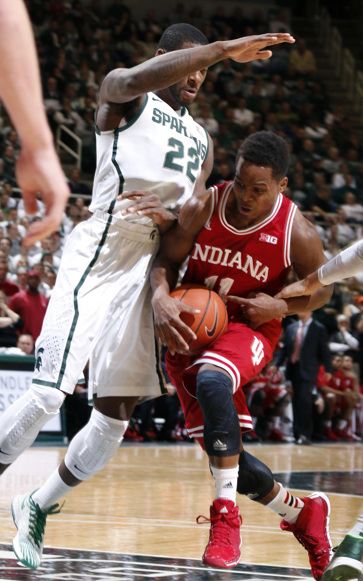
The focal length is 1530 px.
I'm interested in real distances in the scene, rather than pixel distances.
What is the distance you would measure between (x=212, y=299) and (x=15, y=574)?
161 centimetres

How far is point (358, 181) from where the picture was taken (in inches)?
1342

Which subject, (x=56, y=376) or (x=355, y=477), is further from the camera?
(x=355, y=477)

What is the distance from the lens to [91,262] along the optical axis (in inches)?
277

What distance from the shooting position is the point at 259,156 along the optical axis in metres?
6.69

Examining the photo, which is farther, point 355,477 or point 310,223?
point 355,477

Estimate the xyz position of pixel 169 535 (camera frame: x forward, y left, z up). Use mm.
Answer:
(8242, 66, -1318)

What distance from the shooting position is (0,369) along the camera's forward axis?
1714cm

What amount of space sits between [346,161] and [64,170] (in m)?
10.4

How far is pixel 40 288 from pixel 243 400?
11846 mm

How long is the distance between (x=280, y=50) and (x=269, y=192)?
111 ft

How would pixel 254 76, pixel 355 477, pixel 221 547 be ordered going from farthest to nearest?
pixel 254 76, pixel 355 477, pixel 221 547

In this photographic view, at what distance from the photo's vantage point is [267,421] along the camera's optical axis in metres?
22.3

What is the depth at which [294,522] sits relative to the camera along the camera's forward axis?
705 centimetres

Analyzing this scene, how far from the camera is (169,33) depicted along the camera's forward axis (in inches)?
291

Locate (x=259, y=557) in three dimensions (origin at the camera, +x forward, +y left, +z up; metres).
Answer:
(7.20, -0.37, -1.26)

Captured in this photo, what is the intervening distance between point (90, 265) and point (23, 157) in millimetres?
4551

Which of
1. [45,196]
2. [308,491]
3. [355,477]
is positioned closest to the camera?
[45,196]

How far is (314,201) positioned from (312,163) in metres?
2.68

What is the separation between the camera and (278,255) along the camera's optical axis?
7.09 meters

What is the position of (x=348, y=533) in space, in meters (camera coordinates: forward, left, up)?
(5.95, -0.65, -0.95)

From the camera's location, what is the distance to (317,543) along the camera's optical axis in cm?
686

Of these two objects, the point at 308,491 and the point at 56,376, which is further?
the point at 308,491
